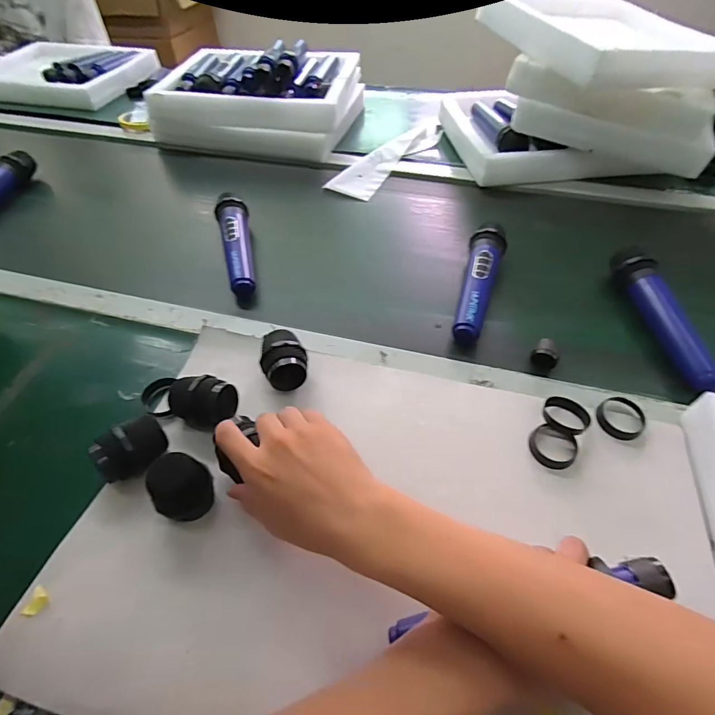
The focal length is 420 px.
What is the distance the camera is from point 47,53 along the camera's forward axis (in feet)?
3.77

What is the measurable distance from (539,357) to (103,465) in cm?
43.7

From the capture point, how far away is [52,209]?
2.580 ft

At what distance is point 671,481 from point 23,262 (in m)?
0.98

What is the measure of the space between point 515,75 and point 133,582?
80.8 cm

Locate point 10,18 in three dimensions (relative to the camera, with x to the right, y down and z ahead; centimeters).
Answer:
(-104.0, -101.8, 127.4)

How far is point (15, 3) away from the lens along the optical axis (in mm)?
1239

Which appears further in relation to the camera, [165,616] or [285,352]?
[285,352]

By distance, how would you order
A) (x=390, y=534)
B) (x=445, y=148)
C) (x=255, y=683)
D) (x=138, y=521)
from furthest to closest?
(x=445, y=148) → (x=138, y=521) → (x=255, y=683) → (x=390, y=534)

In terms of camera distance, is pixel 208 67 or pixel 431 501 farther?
pixel 208 67

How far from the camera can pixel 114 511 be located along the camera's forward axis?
1.205 ft

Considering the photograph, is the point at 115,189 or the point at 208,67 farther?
the point at 115,189

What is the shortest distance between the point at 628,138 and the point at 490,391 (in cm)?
50.6

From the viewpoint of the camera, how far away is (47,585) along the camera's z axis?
330 mm

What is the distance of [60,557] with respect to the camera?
0.34 m

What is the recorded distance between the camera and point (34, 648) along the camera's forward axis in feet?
1.01

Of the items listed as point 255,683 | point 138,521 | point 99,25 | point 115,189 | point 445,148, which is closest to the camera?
point 255,683

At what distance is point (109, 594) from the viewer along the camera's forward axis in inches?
13.03

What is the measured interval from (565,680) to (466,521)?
170 mm

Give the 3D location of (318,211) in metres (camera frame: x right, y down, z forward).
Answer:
(-0.065, -0.245, 0.713)

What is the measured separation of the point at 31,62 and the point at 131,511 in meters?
1.37

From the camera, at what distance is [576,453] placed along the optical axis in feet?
1.29

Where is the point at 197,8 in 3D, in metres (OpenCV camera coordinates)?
(-0.805, -1.754, 2.136)
